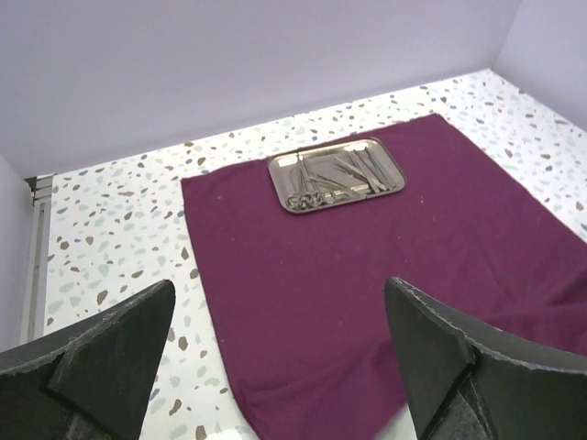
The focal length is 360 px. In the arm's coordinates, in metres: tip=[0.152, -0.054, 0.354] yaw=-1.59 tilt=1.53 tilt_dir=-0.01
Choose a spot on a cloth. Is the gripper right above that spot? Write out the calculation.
Cloth: at (294, 283)
Spot straight below the gripper: (297, 432)
Offset right in the image: about -0.004 m
Offset up in the image: about 0.201 m
Image right, in the arm's axes = (cos(yaw), sin(yaw)) = (cos(-1.59), sin(-1.59)) = (-0.019, -1.000)
Image up, in the arm's axes = (-sin(yaw), cos(yaw)) = (1.000, -0.019)
Move = offset right * image right + offset up * image up = -0.004 * (-0.019, -1.000) + 0.201 * (1.000, -0.019) = (0.201, 0.000) m
Goal = tip + move = (0.152, -0.054) + (0.201, 0.000) = (0.353, -0.054) m
Length of the move = sqrt(0.201^2 + 0.000^2) = 0.201 m
Lined up (within 0.02 m)? 0.201 >= 0.02, so no
